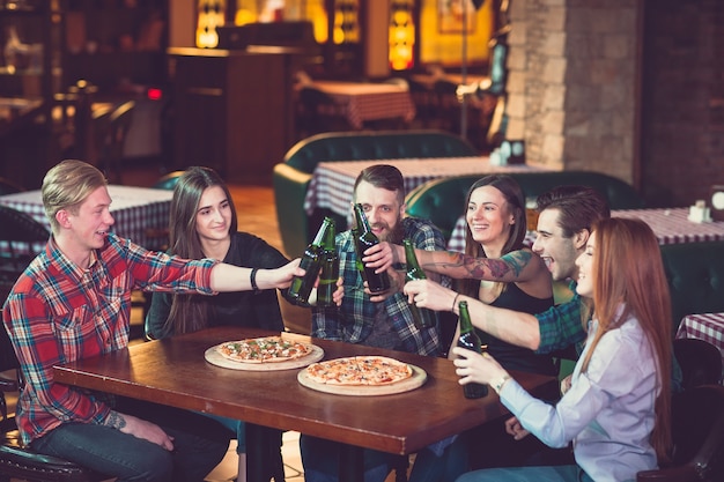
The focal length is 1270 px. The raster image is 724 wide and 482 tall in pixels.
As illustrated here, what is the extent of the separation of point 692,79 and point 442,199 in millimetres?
3538

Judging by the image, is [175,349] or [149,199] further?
[149,199]

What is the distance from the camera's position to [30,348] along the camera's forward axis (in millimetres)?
3354

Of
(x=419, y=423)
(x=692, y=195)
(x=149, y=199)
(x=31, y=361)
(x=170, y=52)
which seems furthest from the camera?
(x=170, y=52)

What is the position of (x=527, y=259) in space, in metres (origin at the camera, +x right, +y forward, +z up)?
(0.48, 3.70, -0.05)

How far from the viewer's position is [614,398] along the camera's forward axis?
2.90m

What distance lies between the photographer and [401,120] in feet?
47.3

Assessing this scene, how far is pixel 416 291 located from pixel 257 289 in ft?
2.43

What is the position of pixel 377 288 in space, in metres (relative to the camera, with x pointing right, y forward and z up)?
(0.05, 3.76, -0.14)

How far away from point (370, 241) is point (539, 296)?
1.72 feet

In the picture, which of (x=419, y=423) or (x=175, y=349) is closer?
(x=419, y=423)

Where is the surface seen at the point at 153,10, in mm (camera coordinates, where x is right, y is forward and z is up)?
(-2318, 14133, 2556)

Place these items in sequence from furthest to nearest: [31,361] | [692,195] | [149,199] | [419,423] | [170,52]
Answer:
[170,52] > [692,195] > [149,199] > [31,361] > [419,423]

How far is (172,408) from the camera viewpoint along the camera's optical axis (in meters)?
3.84

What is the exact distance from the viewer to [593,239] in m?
2.96

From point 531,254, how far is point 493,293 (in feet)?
0.55

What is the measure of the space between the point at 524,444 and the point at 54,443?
1.32 m

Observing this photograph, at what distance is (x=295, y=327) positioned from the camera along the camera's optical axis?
658 cm

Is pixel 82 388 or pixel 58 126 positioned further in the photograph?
pixel 58 126

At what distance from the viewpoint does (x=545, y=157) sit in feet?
27.5

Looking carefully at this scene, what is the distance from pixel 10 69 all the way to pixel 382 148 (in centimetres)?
409

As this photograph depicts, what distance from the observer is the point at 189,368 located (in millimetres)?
3344

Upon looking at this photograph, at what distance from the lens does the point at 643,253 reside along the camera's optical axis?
9.45 ft
